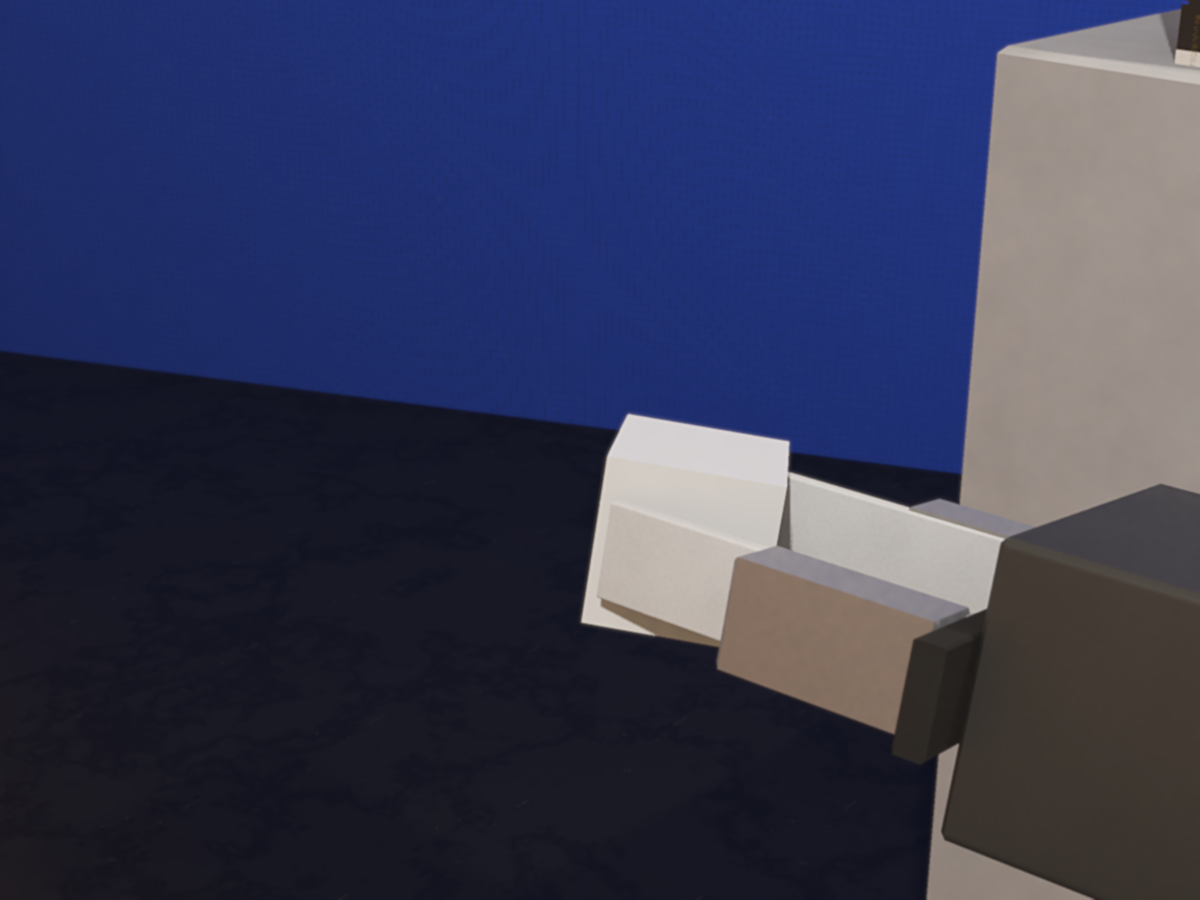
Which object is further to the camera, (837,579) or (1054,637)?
(837,579)

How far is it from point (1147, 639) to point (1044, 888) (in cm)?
92.6

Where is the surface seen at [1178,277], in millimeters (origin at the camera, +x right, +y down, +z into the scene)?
(303, -90, 991)

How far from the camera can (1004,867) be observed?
118.5cm

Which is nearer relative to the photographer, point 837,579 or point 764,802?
point 837,579

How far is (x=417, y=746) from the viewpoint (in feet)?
7.340

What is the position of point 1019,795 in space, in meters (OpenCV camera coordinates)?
(0.068, 0.056, 0.307)

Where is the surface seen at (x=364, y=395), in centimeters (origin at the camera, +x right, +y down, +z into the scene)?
(-41.5, -9.6, 333.1)

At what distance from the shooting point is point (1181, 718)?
29.1 cm

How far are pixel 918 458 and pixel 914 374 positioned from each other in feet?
0.466

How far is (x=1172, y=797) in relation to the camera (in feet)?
0.961

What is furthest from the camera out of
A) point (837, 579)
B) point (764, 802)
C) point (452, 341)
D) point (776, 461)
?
point (452, 341)

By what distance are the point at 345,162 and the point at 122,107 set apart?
16.84 inches

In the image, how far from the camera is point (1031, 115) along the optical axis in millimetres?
1029

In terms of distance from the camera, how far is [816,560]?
0.336 m

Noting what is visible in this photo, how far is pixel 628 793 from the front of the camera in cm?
214.5

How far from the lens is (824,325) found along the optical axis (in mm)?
3008

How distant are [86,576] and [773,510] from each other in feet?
7.952

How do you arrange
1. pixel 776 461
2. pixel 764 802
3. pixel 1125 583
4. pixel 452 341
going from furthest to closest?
1. pixel 452 341
2. pixel 764 802
3. pixel 776 461
4. pixel 1125 583

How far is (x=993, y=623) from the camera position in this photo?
30.7cm

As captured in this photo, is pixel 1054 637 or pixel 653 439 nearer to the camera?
pixel 1054 637

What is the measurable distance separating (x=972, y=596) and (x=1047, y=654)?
7.8cm

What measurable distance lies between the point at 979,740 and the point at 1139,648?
3.2cm
